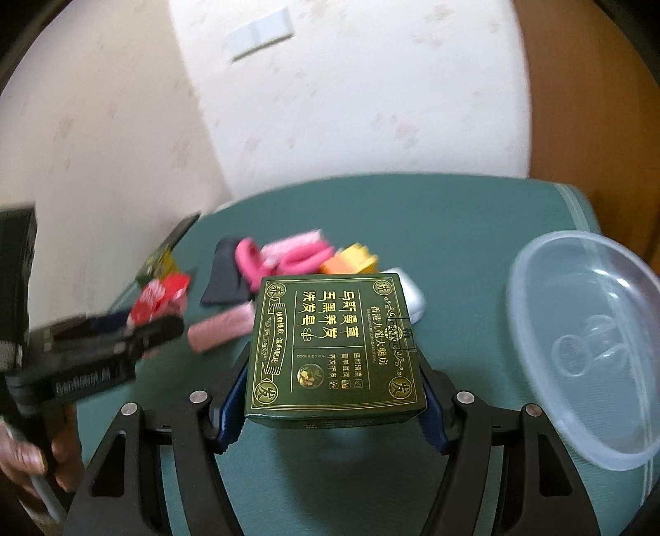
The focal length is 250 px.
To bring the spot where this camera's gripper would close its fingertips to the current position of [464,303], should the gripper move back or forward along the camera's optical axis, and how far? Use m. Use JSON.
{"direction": "forward", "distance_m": 0.065}

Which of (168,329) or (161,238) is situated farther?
(161,238)

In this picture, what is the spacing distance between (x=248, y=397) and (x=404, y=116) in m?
0.585

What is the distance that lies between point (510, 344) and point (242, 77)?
718 mm

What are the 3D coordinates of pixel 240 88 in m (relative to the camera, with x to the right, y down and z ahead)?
(-0.228, -0.482, 0.469)

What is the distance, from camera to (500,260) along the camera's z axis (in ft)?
0.682

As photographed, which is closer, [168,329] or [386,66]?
[168,329]

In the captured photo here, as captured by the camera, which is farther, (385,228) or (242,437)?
(385,228)

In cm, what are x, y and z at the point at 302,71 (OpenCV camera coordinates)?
(-6.7, -47.2, 42.5)

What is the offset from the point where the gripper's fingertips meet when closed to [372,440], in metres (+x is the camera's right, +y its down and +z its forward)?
(0.024, 0.064, 0.008)

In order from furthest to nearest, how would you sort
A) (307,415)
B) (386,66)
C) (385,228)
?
(386,66)
(385,228)
(307,415)

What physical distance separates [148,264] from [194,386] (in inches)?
6.56

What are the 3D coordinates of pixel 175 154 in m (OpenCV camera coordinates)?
(-0.387, -0.314, 0.485)

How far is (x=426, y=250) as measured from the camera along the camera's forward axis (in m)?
0.243

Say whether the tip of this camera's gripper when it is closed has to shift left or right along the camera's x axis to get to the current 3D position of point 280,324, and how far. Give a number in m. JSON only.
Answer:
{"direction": "left", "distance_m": 0.022}

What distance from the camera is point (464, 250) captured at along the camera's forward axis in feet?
0.748

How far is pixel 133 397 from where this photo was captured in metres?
0.188

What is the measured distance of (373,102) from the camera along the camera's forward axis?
1.485 feet

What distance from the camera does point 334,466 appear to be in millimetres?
128

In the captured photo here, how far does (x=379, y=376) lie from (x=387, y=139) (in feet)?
1.846

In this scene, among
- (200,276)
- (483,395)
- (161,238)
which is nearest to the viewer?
(483,395)

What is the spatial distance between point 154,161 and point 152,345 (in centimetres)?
53.4

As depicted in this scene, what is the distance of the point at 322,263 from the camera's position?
0.760ft

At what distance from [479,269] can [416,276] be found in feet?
0.203

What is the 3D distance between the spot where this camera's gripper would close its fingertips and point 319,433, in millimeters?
69

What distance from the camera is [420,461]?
118 mm

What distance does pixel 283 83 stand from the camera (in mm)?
454
